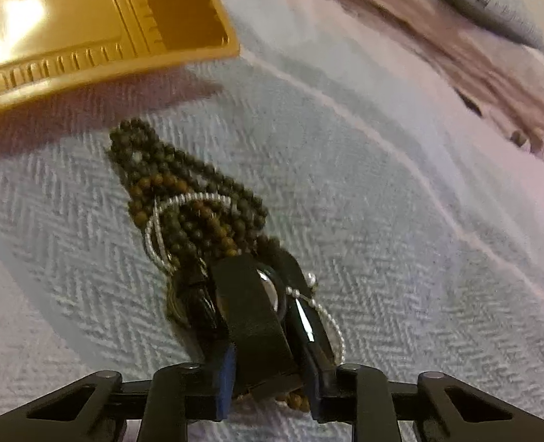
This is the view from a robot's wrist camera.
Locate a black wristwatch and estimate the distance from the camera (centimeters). (253, 309), 14cm
